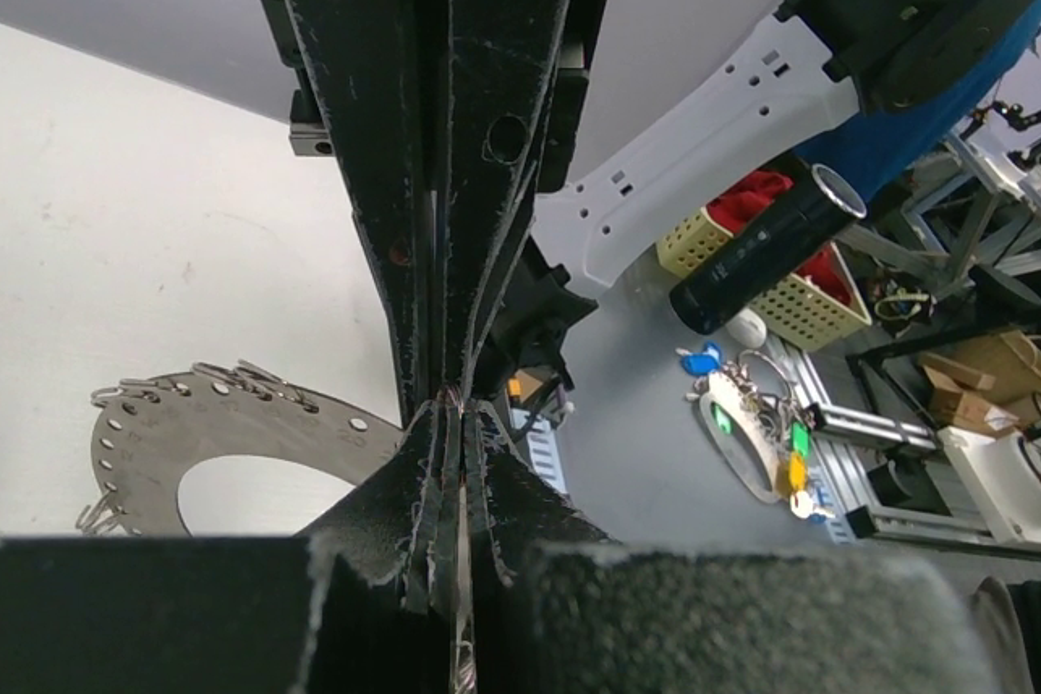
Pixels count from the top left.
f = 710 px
width (the black cylinder at (821, 206))	63 millimetres
the black cylinder at (821, 206) end-to-end length	212 millimetres
depth at the yellow basket at (807, 316)	856 millimetres
camera range to the black cylinder at (821, 206)	668 millimetres
camera-to-green tag at (797, 427) distance	768 millimetres
